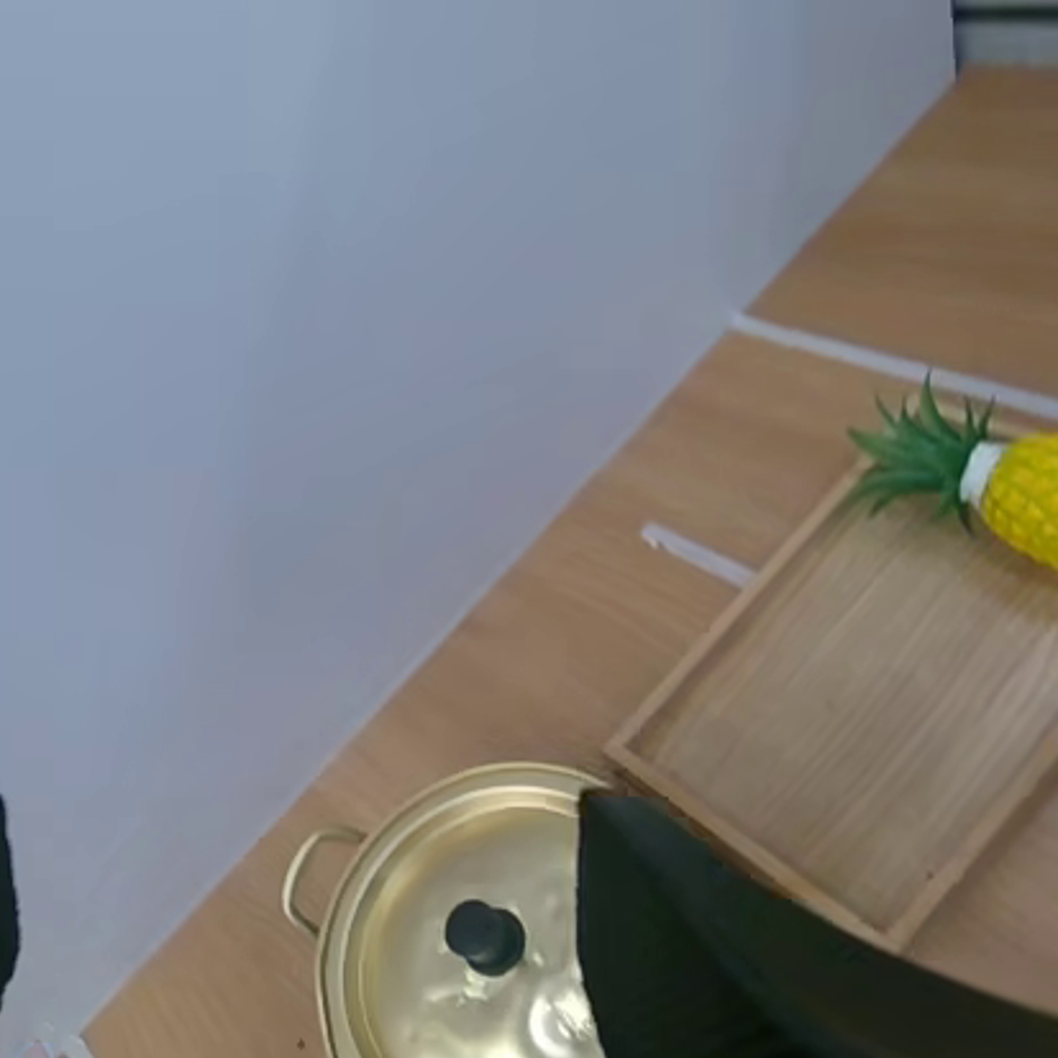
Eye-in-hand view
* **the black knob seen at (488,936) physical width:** 0.033 meters
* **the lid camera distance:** 0.413 meters
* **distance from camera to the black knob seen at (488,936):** 0.395 meters
